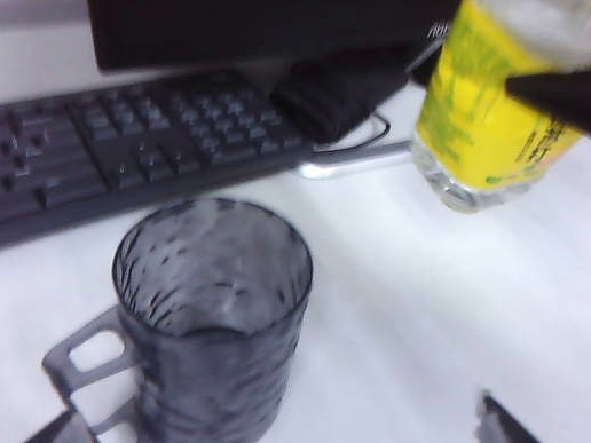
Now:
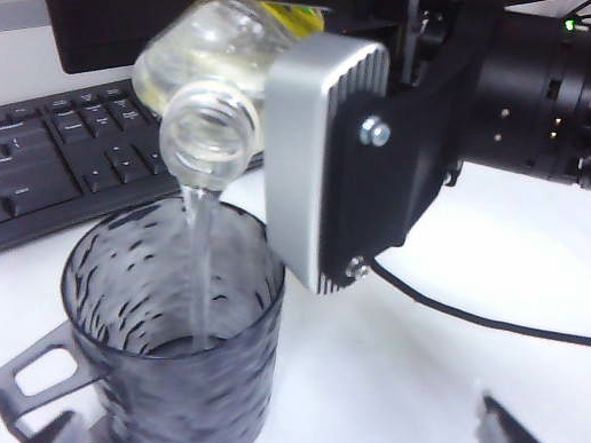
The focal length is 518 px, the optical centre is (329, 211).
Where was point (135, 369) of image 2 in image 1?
[178, 350]
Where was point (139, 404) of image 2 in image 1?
[175, 384]
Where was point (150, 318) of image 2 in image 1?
[176, 309]
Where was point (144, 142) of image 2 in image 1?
[169, 143]
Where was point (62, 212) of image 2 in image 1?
[91, 205]
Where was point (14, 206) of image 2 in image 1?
[45, 199]
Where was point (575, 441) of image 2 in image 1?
[566, 441]
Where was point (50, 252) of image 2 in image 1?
[79, 243]
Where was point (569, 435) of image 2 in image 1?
[561, 436]
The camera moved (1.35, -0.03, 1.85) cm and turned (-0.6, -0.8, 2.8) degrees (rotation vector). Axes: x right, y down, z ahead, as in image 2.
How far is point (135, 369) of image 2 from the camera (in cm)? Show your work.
In image 1: (178, 350)
Lens distortion: small
Without the rotation = (178, 350) rotated by (0.6, 0.8, -2.8) degrees = (193, 351)
Shift in x = 193 - 135 = 58 px
Pixels from centre = 193 - 329 = -136 px
Depth = (focal length * move right - pixels from centre * move ahead) / shift = (518 * 1.35 - (-136) * 1.85) / 58 = (699.3 - (-251.6)) / 58 = 950.9 / 58 = 16.4 cm
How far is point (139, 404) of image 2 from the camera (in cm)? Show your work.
In image 1: (175, 384)
Lens distortion: small
Without the rotation = (175, 384) rotated by (0.6, 0.8, -2.8) degrees = (192, 384)
Shift in x = 192 - 139 = 53 px
Pixels from centre = 192 - 329 = -137 px
Depth = (focal length * move right - pixels from centre * move ahead) / shift = (518 * 1.35 - (-137) * 1.85) / 53 = (699.3 - (-253.45)) / 53 = 952.75 / 53 = 18.0 cm
